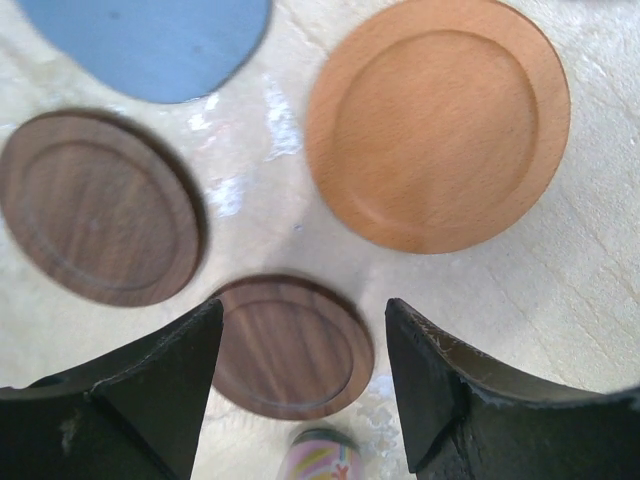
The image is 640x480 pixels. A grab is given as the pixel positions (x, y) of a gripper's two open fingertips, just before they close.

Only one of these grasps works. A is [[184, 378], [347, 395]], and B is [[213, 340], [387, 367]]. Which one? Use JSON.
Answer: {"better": "B", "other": "finger_hits_object"}

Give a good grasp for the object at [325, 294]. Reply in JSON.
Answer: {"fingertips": [[212, 334], [388, 374]]}

